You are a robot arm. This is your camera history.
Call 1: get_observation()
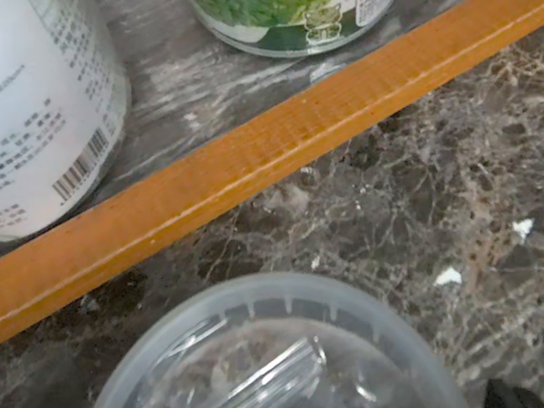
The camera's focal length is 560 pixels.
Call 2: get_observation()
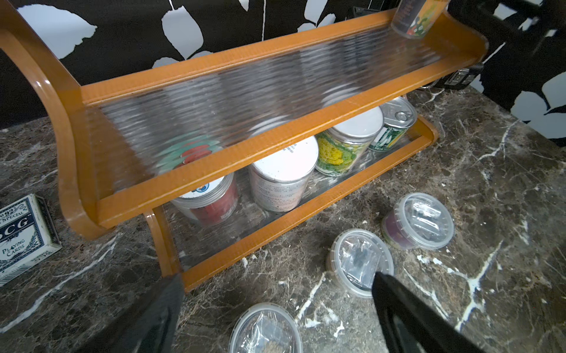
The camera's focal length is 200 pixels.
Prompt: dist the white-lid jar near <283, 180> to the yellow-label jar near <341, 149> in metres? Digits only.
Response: 0.105

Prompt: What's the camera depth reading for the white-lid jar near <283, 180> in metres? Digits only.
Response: 0.213

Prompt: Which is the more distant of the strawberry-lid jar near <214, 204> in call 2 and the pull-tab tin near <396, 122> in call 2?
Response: pull-tab tin

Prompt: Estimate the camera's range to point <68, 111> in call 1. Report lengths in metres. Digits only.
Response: 0.152

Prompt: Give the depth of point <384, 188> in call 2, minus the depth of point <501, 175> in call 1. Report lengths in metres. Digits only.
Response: 0.163

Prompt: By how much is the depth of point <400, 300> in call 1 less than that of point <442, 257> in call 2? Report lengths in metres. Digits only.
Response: 0.122

